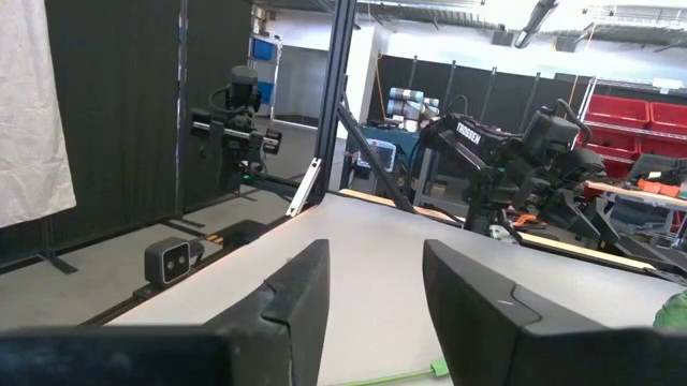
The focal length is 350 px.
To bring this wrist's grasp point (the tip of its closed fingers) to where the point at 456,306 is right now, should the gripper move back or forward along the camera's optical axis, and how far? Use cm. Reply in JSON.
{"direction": "back", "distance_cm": 2.9}

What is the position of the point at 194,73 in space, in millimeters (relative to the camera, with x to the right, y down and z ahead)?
(-1072, -868, 2462)

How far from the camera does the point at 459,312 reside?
78 millimetres

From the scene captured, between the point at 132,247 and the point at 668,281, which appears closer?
the point at 668,281

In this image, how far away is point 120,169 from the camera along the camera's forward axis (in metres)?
2.072

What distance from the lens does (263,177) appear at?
2.901 feet

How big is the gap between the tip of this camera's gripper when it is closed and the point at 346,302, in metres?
0.351

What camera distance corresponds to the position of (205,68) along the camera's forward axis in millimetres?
2550

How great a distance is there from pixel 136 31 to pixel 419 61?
11.448 ft

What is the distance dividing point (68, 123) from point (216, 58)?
1186 mm

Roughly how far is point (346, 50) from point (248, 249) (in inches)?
17.97

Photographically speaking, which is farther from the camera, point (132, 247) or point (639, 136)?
point (639, 136)

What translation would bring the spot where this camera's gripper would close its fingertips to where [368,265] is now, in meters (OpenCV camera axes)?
(0.027, 0.093, 0.439)

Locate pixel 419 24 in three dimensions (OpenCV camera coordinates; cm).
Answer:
(101.2, -233.8, 471.9)

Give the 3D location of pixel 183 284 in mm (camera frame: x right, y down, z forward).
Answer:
(-198, 109, 421)

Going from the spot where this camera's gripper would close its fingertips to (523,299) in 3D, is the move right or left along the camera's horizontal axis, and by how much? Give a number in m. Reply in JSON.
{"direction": "right", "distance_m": 0.025}

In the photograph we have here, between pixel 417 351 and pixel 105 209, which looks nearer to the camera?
pixel 417 351

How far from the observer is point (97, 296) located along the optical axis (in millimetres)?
1590

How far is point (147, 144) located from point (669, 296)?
2.485 m

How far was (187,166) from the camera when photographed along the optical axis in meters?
2.559

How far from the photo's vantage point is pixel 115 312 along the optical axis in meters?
0.355

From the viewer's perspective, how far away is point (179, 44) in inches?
90.55

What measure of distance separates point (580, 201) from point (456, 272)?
0.603m

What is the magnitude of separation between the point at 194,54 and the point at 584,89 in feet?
12.593

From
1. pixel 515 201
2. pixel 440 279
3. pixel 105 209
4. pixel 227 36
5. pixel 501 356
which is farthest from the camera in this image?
pixel 227 36

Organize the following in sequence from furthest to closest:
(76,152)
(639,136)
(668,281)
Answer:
1. (639,136)
2. (76,152)
3. (668,281)

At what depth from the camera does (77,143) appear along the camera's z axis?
182.7 cm
